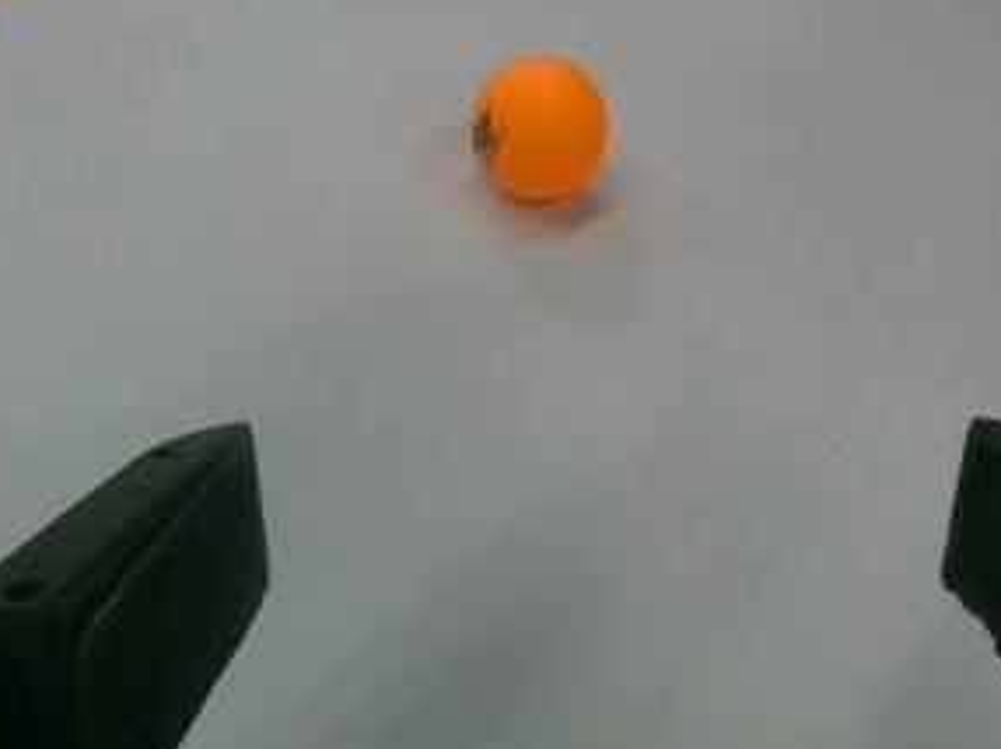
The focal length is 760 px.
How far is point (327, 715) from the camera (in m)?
0.142
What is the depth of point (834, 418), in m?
0.196
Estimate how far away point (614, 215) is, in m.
0.233
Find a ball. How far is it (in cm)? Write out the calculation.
Position in the image: (540, 127)
Opposite edges: (539, 54), (539, 204)
Size in pixels = 204 - 54 = 150 px
True size ~ 4.0 cm
Distance from the camera = focal length * true size / size in pixels = 760 * 4.0 / 150 = 20.3 cm
